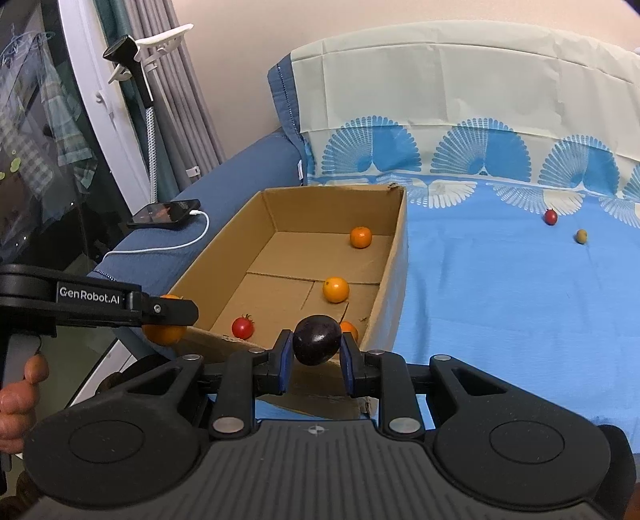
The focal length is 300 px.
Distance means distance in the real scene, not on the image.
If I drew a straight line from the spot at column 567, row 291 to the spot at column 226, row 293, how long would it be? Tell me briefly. 22.5 inches
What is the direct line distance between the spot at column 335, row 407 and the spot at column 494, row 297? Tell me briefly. Just about 11.5 inches.
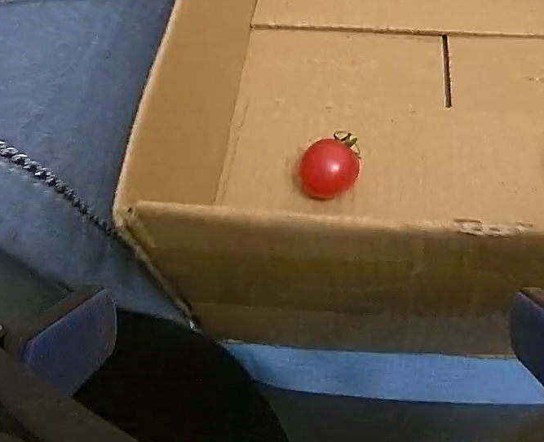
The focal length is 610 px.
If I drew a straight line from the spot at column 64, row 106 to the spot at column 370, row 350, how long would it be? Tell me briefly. 7.8 inches
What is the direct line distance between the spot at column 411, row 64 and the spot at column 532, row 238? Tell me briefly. Just about 8.0 inches.
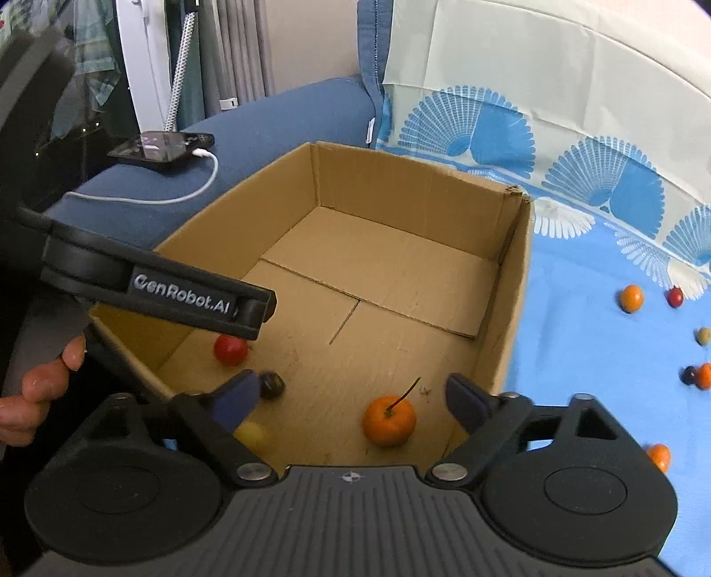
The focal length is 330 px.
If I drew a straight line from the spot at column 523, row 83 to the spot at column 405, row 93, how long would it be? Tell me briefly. 9.1 inches
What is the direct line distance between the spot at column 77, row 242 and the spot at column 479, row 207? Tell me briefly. Just about 14.1 inches.
